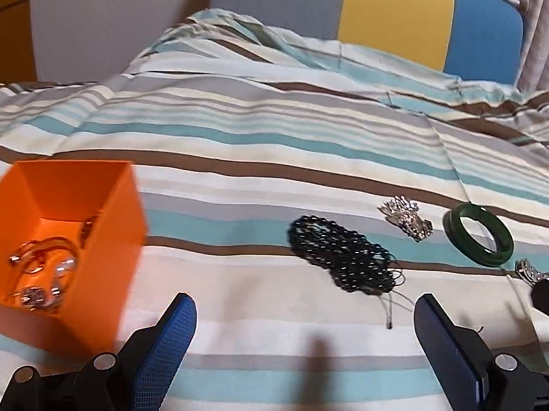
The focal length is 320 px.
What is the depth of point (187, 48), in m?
0.51
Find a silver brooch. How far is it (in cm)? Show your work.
Position in the image: (401, 211)
Endpoints: (386, 201), (432, 232)
Apparent size = sqrt((432 - 386)**2 + (232 - 201)**2) = 55 px
Physical size ~ 4.7 cm
Distance from the camera = focal length * physical size / apparent size = 320 * 4.7 / 55 = 27.3 cm
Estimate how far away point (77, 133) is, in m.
0.25
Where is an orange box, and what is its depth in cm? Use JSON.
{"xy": [40, 200], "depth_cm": 16.4}
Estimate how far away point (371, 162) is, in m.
0.31
